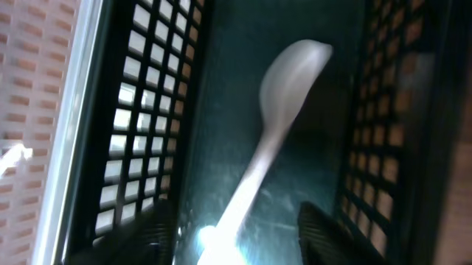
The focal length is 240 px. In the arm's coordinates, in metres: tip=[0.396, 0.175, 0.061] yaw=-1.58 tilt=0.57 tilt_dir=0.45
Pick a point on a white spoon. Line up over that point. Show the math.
White spoon: pixel (293, 71)
Spot straight below the gripper: (259, 193)
Offset right in the picture ≈ 0.022 m
Offset up in the picture ≈ 0.076 m
Picture right, in the arm's axes = (cos(yaw), sin(yaw)) = (cos(-1.58), sin(-1.58)) = (-0.009, -1.000)
Picture up, in the arm's axes = (-sin(yaw), cos(yaw)) = (1.000, -0.009)
Move = offset right * picture right + offset up * picture up = 0.022 * (-0.009, -1.000) + 0.076 * (1.000, -0.009) = (0.076, -0.023) m
Goal = tip + move = (0.396, 0.175) + (0.076, -0.023) = (0.472, 0.152) m
Length of the move = sqrt(0.076^2 + (-0.023)^2) = 0.079 m
Lined up already (within 0.02 m)? 0.079 >= 0.02, so no
